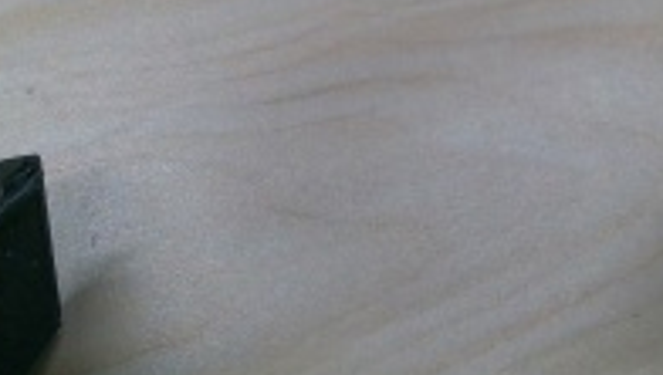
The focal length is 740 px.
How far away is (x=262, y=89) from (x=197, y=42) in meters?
0.01

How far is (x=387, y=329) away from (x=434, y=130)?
0.100 feet

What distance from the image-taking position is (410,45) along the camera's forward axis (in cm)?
11.4

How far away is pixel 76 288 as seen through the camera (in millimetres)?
100

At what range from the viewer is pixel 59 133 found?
0.11 metres

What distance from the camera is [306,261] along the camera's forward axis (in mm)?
101

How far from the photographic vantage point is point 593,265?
0.327 feet

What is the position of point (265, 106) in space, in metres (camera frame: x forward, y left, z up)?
(0.111, 0.010, 0.012)

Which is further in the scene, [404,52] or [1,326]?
[404,52]

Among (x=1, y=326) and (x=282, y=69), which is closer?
(x=1, y=326)

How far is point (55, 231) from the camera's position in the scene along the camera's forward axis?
0.10m

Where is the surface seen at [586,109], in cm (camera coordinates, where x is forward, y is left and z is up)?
(10.9, -3.8, 1.2)

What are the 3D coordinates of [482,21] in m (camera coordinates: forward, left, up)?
(0.116, -0.024, 0.027)

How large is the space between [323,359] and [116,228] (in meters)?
0.03

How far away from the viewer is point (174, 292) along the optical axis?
10.0cm

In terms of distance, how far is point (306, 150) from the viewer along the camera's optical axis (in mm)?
108

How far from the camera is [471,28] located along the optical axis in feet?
0.38

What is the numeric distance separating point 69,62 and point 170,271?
3.9 centimetres

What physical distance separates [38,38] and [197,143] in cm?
3.3

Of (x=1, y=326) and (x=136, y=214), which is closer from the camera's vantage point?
(x=1, y=326)

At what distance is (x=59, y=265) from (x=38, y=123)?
0.02m
